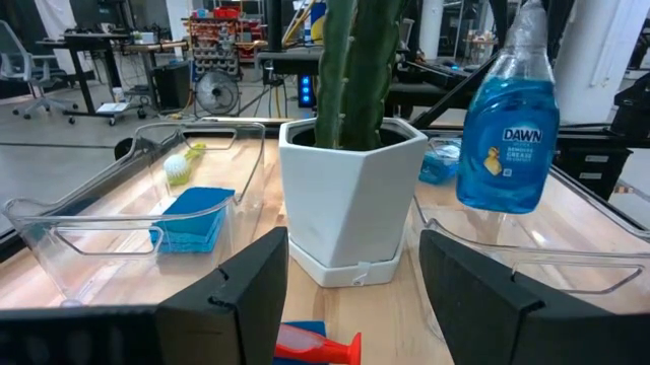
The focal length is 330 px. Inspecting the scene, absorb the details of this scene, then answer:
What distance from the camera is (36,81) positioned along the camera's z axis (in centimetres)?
334.9

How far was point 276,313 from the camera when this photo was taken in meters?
0.089

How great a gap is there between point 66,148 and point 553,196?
10.459 ft

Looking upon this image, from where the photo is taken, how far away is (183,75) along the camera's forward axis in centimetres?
339.7

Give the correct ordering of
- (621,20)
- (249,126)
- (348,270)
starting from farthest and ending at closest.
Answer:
1. (621,20)
2. (249,126)
3. (348,270)

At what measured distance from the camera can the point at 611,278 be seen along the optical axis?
1.043ft

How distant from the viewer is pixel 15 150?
251.4 centimetres

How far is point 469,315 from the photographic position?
7.6 cm

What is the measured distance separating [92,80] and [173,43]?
1.088m

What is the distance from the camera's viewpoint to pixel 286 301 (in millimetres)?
310

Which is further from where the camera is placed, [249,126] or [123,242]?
[249,126]

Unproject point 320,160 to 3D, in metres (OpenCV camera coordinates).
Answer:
(-0.006, -0.020, 0.274)

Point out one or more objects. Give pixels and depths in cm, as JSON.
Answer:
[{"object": "white pot", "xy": [350, 198], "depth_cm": 27.7}]

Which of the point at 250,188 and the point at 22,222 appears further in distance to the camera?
the point at 250,188

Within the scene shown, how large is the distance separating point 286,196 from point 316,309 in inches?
4.28

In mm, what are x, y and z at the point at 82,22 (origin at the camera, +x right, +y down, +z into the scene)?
(-2161, -1432, 2867)

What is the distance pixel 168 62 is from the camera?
3512 mm

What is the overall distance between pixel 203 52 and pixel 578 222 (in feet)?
12.514
